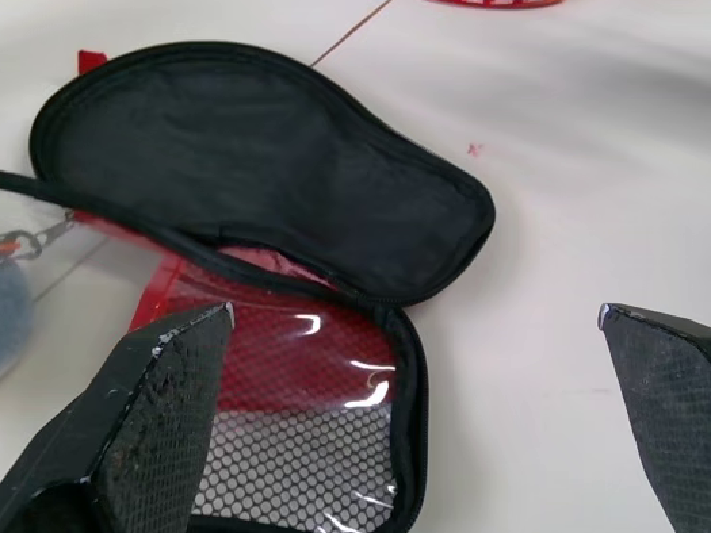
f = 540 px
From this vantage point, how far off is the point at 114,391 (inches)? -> 2.6 in
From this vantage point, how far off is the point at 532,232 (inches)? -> 11.0 in
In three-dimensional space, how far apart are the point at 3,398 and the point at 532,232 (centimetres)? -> 25.4 cm
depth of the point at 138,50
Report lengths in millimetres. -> 353 mm
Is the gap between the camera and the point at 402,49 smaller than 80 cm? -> Yes
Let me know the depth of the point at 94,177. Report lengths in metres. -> 0.290 m
